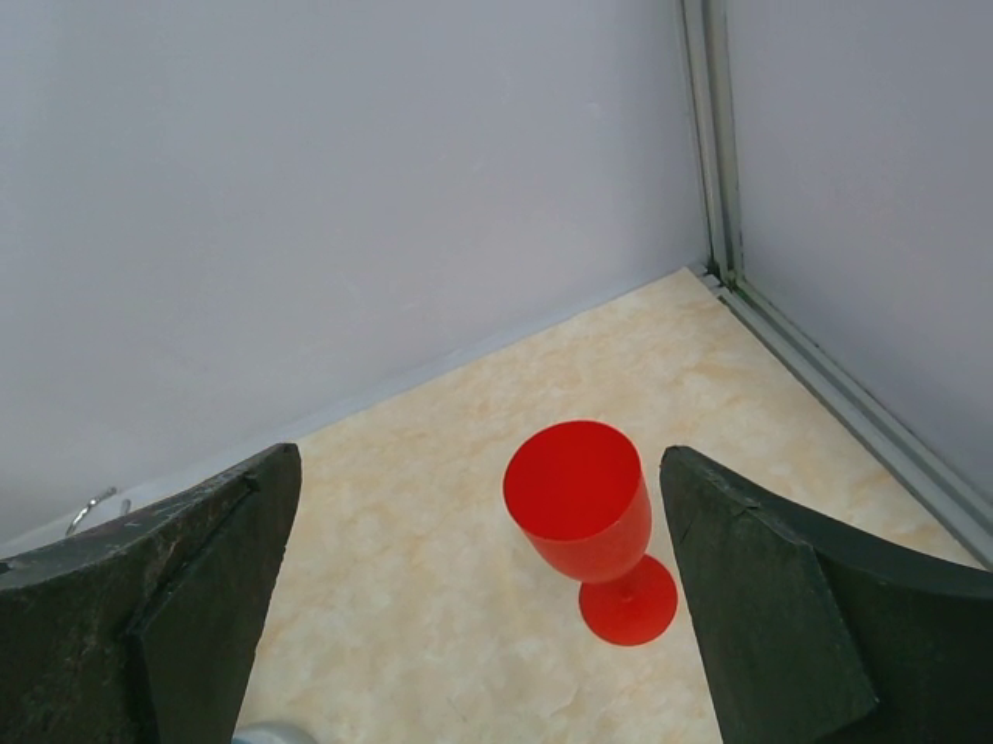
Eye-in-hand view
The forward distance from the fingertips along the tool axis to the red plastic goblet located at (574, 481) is 12.2 cm.
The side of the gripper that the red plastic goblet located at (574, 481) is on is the right.
